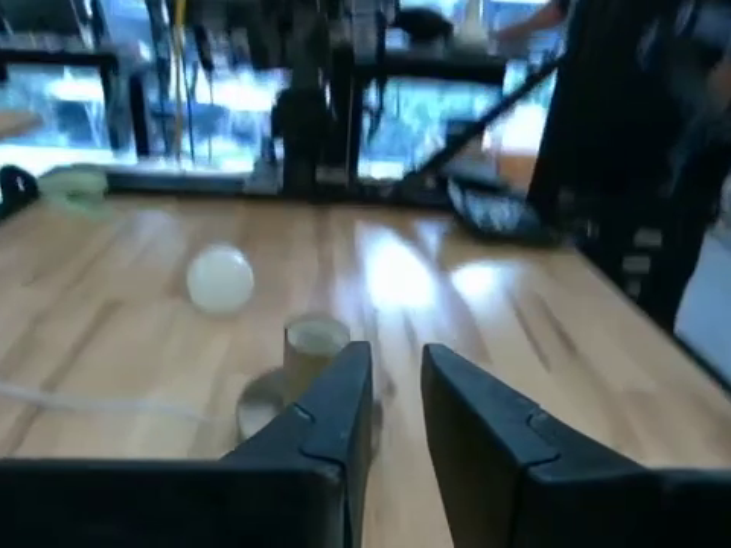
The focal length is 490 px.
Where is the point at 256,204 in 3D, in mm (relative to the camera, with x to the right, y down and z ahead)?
(-155, -98, 693)

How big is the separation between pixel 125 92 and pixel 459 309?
2309mm

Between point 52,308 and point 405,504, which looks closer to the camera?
point 405,504

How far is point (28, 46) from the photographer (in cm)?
195.7

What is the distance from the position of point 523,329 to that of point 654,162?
0.505 metres

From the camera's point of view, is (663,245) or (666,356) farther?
(663,245)

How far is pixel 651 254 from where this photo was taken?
869 millimetres

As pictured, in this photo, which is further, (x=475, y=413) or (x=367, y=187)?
(x=367, y=187)

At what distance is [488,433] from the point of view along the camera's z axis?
0.216 ft

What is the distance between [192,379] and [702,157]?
79.9cm

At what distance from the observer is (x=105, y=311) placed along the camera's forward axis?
431mm

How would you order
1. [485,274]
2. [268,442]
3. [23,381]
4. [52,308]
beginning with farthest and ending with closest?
[485,274], [52,308], [23,381], [268,442]

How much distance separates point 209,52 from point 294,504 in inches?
20.23

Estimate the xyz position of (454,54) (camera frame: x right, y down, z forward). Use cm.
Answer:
(18.1, -45.0, 102.1)

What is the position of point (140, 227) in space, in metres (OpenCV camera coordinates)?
(-0.281, -0.058, 0.598)

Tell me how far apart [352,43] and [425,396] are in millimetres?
455

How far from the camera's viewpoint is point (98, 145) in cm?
258.4

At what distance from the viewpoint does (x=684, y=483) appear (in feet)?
0.116

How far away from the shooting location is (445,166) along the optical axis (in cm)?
87.7

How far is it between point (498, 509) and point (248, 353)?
1.155 feet

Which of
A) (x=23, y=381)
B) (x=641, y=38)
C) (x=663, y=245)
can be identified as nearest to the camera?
(x=23, y=381)

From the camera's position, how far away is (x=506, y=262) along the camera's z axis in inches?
23.00

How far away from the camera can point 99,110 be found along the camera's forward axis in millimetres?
2501
